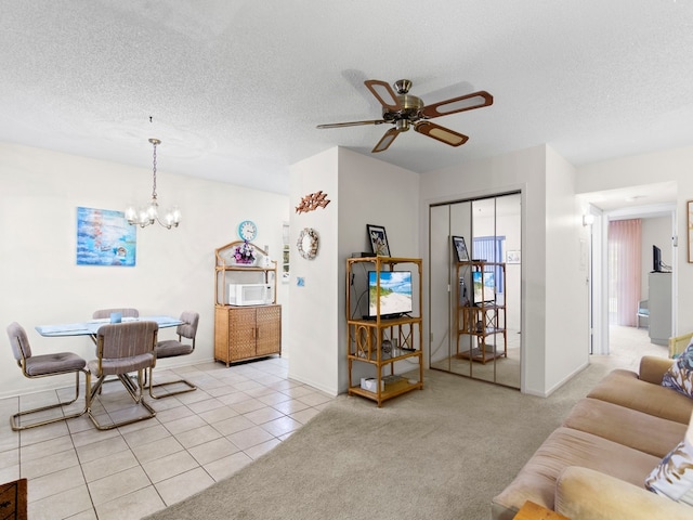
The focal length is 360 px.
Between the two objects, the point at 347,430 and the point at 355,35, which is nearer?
the point at 355,35

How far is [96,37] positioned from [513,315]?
179 inches

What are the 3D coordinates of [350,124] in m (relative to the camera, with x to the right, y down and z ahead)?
(0.03, -0.91, 2.41)

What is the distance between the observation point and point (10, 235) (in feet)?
12.4

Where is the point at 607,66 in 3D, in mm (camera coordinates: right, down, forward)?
(1679, -1241, 2316)

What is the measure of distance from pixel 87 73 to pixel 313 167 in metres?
2.23

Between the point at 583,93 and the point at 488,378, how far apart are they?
309 centimetres

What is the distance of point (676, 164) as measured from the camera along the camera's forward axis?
3.83 m

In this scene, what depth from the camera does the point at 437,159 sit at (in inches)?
170

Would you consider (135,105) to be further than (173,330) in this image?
No

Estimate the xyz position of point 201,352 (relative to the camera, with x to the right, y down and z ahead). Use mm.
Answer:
(-2074, 1328, 5176)

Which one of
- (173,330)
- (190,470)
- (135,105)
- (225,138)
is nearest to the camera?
(190,470)

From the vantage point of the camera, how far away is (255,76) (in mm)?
2453

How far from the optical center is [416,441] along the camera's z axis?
277 centimetres

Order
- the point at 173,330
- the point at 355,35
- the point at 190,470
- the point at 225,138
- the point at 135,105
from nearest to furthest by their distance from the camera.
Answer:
the point at 355,35 → the point at 190,470 → the point at 135,105 → the point at 225,138 → the point at 173,330

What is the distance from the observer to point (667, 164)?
3883mm

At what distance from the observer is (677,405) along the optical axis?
2176 mm

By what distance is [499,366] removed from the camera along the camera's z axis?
4375 millimetres

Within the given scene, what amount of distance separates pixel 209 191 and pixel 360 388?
3.53 meters

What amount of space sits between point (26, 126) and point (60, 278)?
1652 millimetres

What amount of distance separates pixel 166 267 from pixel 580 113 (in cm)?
494

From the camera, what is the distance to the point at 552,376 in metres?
3.87

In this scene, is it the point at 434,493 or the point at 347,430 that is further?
the point at 347,430
